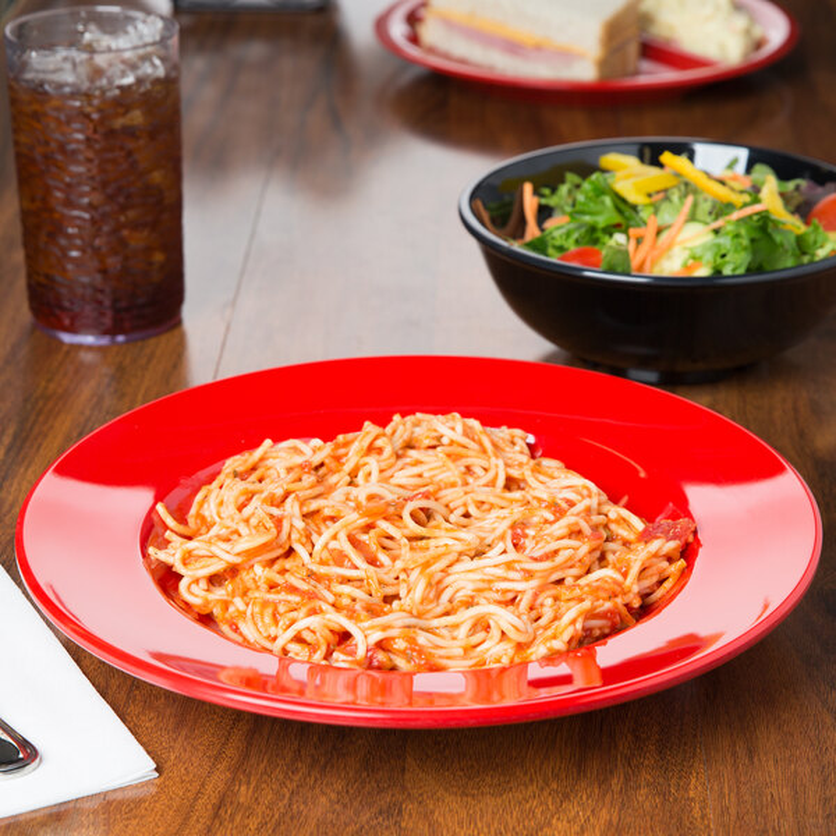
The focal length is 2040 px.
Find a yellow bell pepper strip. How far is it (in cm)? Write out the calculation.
Position in the image: (701, 179)
Edge pixels: (661, 153), (741, 204)
Size in pixels = √((741 - 661)² + (204 - 153)²) = 95 px
True size ≈ 4.1 cm
Distance from the camera = focal length · true size / size in pixels = 2040 · 4.1 / 95 = 88.0 cm
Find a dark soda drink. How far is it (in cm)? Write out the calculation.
Position in the image: (99, 179)
Edge pixels: (91, 9), (107, 340)
Size in pixels = √((107 - 91)² + (340 - 9)²) = 331 px
True size ≈ 13.8 cm
Distance from the camera = focal length · true size / size in pixels = 2040 · 13.8 / 331 = 85.1 cm
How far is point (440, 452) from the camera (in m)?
0.735
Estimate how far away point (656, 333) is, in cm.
81.2
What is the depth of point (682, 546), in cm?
68.6
